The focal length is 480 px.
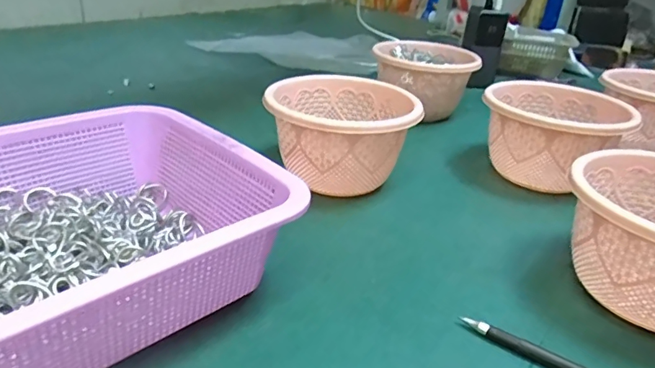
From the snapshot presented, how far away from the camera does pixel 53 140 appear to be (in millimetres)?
373

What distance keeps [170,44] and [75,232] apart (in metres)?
0.639

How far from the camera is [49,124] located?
0.370m

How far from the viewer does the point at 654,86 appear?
26.10 inches

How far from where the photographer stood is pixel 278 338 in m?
0.301

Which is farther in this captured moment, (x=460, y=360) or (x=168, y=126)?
(x=168, y=126)

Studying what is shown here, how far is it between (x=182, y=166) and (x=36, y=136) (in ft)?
0.356

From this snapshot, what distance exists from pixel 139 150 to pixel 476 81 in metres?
0.616

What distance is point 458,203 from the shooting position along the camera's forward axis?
0.472m

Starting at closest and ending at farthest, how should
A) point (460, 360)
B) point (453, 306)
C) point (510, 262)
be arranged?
point (460, 360) < point (453, 306) < point (510, 262)

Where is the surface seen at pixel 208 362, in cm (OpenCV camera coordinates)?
(-6.9, 10.3, 28.0)

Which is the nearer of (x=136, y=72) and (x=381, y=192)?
(x=381, y=192)

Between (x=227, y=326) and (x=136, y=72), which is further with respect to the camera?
(x=136, y=72)

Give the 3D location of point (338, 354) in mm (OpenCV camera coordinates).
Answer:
(7, 104, 294)

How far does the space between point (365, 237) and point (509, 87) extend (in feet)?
0.892

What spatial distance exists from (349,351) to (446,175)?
27.3cm

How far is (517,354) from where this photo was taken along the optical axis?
0.301 metres

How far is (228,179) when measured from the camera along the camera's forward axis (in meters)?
0.357

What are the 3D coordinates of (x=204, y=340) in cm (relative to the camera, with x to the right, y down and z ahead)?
(-7.6, 9.6, 29.7)

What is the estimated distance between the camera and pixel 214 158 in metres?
0.368

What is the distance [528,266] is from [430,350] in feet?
0.439

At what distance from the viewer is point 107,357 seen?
0.892 feet

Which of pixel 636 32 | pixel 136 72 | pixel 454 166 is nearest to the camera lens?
pixel 454 166
